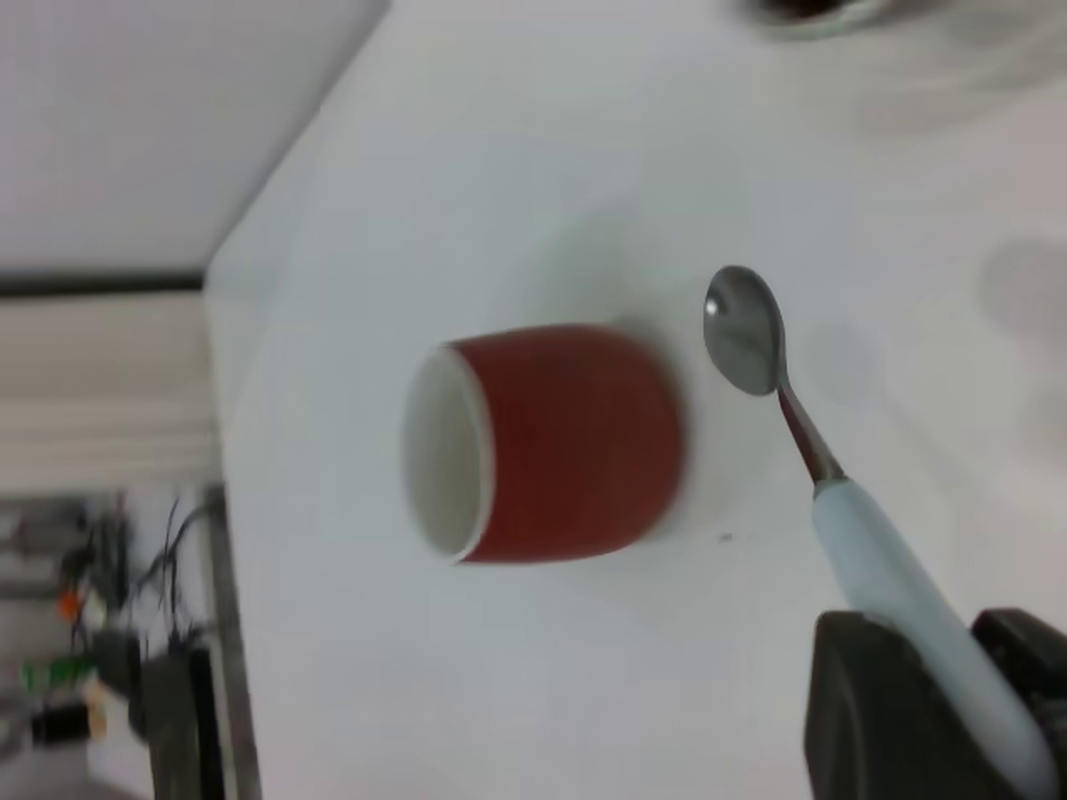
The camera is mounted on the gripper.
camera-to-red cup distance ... 35.2 cm
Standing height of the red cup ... 8.9 cm
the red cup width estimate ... 10.8 cm
